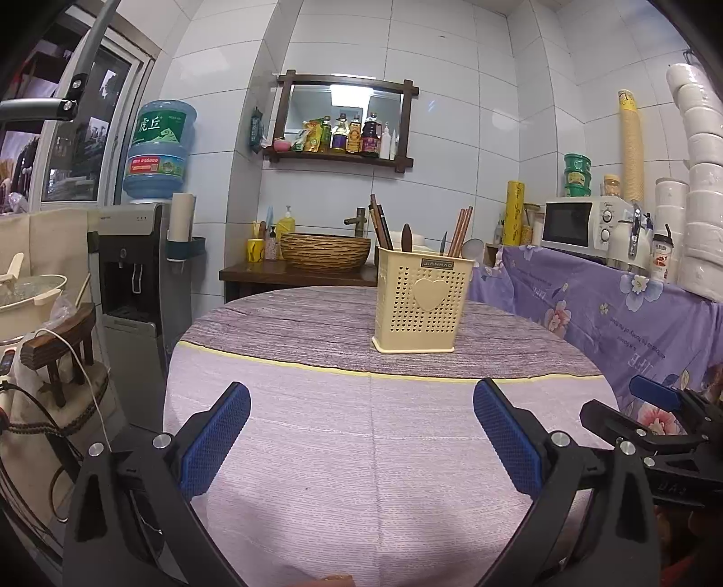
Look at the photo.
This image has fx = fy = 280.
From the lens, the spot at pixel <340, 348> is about 41.7 cm away.
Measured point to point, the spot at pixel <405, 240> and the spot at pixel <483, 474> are 30.4 cm apart.
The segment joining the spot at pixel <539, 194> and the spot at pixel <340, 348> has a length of 142.5 cm.
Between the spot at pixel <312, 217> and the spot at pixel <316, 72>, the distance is 89.7 cm.
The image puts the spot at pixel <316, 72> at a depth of 115.0 cm.
